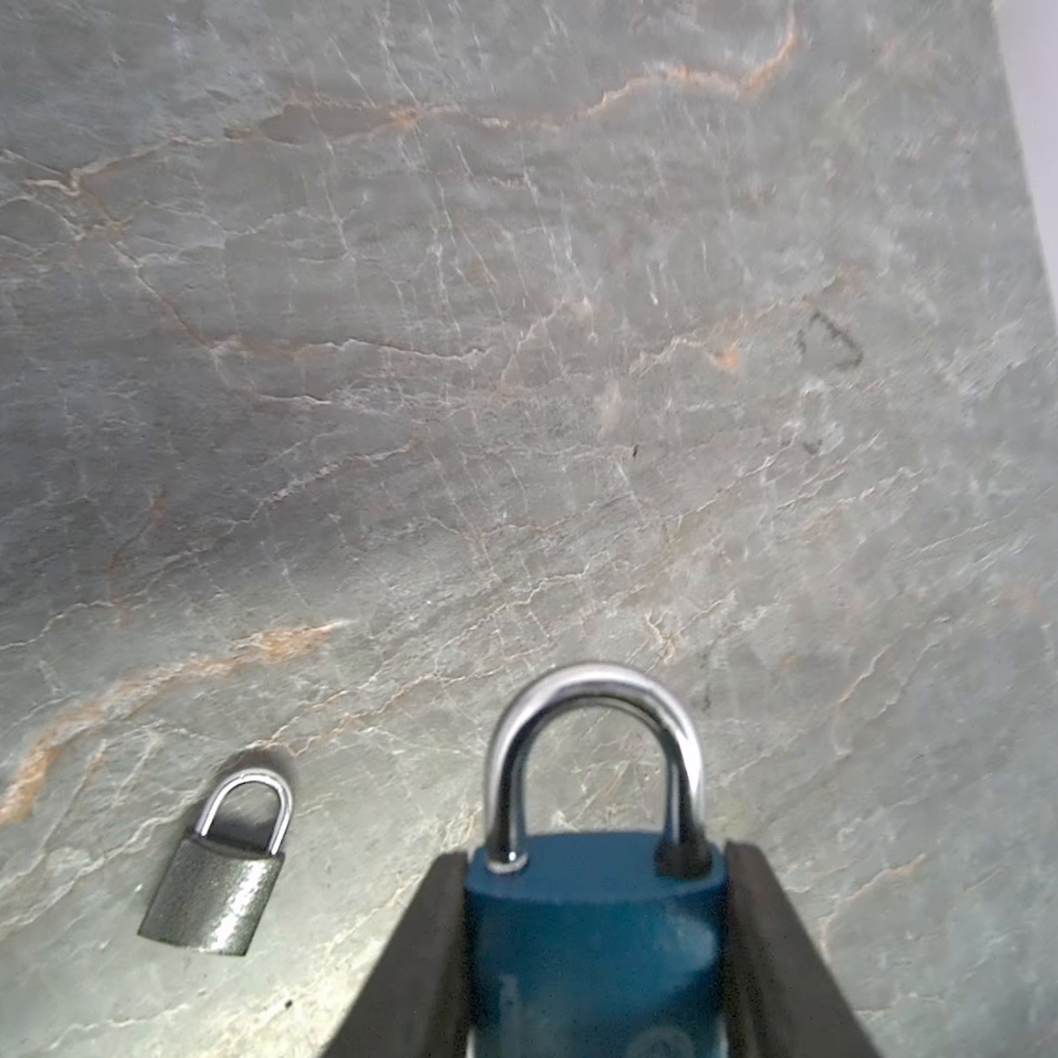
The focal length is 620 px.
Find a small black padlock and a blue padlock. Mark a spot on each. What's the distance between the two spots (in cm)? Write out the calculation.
Small black padlock: at (209, 900), depth ≈ 19.1 cm
Blue padlock: at (593, 911), depth ≈ 7.6 cm
Gap across the image ≈ 13.3 cm
Depth gap = 19.1 - 7.6 = 11.5 cm
Total distance = sqrt(gap across the image^2 + depth gap^2) = sqrt(13.3^2 + 11.5^2) = 17.6 cm
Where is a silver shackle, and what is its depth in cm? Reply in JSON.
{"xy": [593, 682], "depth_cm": 8.7}
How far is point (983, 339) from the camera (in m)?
0.414
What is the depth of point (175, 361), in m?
0.217
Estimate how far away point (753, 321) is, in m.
0.330
